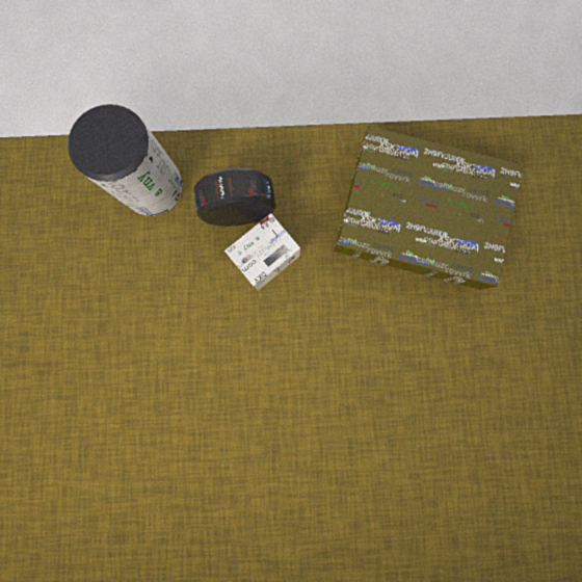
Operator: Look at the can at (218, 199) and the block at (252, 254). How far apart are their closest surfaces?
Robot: about 0.5 cm
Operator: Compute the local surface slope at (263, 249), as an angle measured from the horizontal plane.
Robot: about 1°
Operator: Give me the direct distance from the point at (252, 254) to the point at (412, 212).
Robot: about 18.2 cm
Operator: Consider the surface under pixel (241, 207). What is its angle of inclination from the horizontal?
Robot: about 90°
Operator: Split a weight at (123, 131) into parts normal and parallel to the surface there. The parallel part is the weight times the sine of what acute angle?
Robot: about 0°
